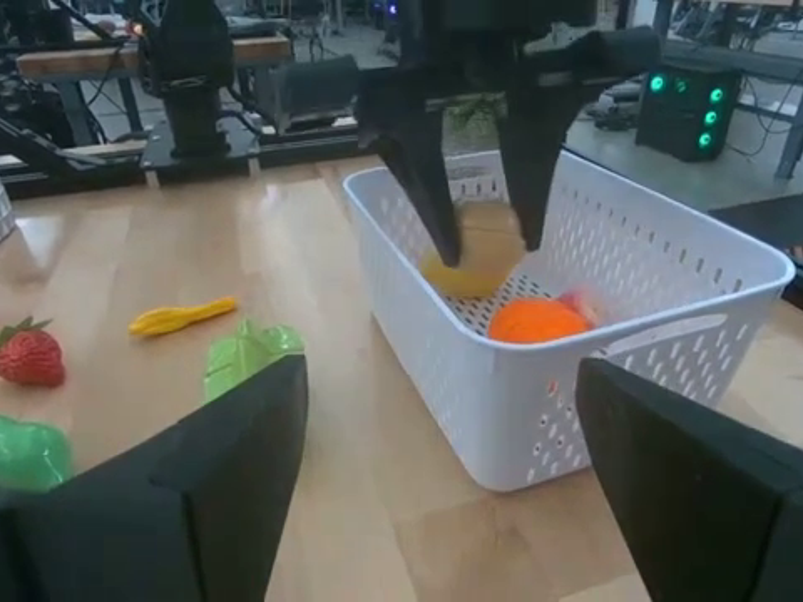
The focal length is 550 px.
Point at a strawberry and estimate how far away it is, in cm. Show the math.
Position in the image: (24, 353)
Opposite edges: (11, 326), (33, 386)
Size in the image = √((33 - 11)² + (386 - 326)²) = 64 px
Physical size ≈ 3.5 cm
Distance = focal length × physical size / size in the image = 550 × 3.5 / 64 = 30.1 cm
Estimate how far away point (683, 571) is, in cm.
7.8
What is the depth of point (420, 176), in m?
0.25
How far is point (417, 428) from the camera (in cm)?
26.9
